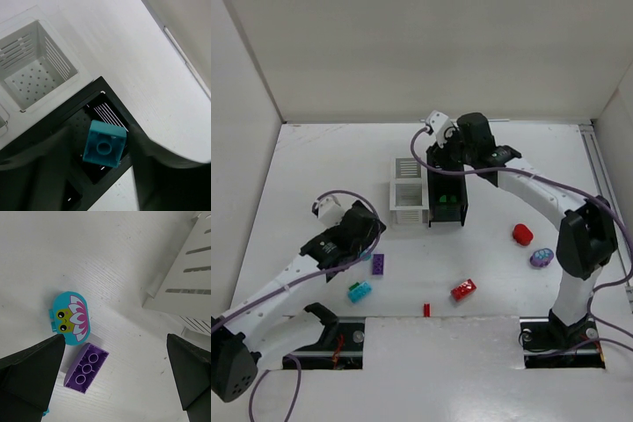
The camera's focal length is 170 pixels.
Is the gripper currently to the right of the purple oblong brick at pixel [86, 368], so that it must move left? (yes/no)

yes

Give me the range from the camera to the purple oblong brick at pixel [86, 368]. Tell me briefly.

23.0cm or so.

